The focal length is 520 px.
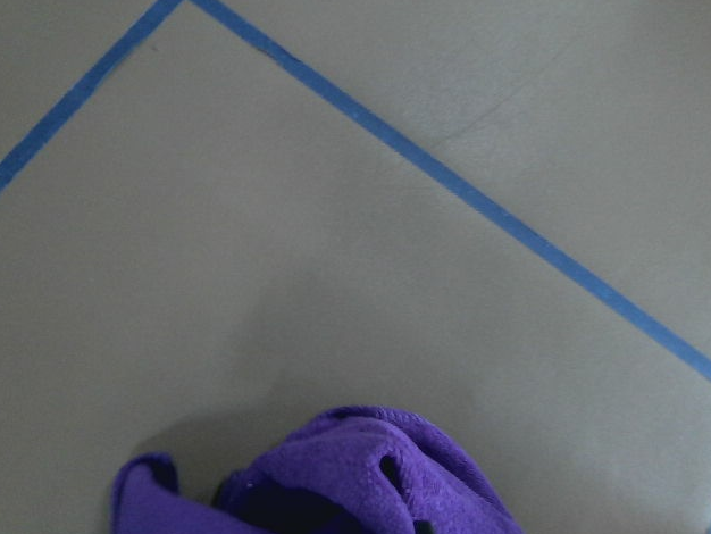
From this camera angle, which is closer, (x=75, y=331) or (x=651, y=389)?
(x=75, y=331)

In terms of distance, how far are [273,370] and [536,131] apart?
0.195m

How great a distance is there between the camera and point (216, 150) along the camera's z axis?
26.4 cm

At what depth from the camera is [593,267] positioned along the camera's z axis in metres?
0.288

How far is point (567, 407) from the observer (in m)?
0.273

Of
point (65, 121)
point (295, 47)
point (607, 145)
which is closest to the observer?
point (65, 121)

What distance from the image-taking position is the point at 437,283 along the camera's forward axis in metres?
0.272

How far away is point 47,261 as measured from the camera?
9.57 inches

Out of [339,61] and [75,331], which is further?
[339,61]

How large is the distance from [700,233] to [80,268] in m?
0.334

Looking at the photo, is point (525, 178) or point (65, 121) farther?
point (525, 178)

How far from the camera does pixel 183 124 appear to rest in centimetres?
26.3

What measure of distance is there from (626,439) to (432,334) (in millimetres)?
118

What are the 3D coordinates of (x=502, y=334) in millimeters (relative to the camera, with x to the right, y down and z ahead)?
(77, 35, 273)

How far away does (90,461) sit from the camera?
0.764 feet

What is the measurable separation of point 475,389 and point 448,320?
0.121ft

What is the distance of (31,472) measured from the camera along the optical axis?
0.228 m

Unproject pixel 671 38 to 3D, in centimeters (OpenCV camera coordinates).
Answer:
(19.5, -14.2, 32.1)

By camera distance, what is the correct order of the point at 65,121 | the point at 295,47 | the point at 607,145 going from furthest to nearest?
the point at 607,145 → the point at 295,47 → the point at 65,121

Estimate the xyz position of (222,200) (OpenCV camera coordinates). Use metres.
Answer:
(-0.066, -0.033, 0.260)

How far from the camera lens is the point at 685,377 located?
0.286 metres

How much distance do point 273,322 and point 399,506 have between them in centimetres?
11.9

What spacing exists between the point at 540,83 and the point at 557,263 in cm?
10.5
